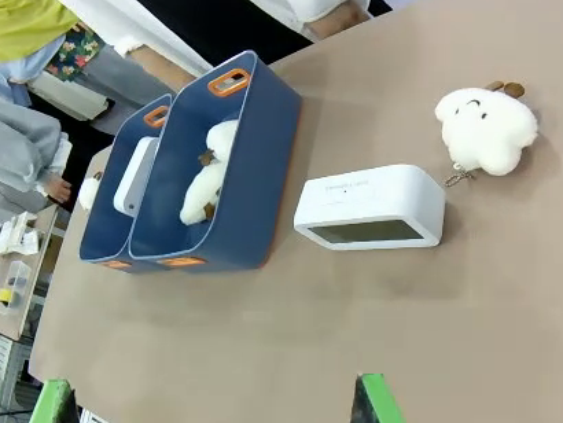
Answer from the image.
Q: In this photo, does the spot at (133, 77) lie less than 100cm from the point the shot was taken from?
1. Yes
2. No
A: 2
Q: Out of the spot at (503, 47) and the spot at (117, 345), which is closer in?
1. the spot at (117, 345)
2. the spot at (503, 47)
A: 2
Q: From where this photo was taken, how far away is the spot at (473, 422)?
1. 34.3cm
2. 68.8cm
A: 1
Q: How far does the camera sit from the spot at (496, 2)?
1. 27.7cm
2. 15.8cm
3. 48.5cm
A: 3
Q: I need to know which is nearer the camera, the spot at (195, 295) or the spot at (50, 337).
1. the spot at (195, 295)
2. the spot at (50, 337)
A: 1
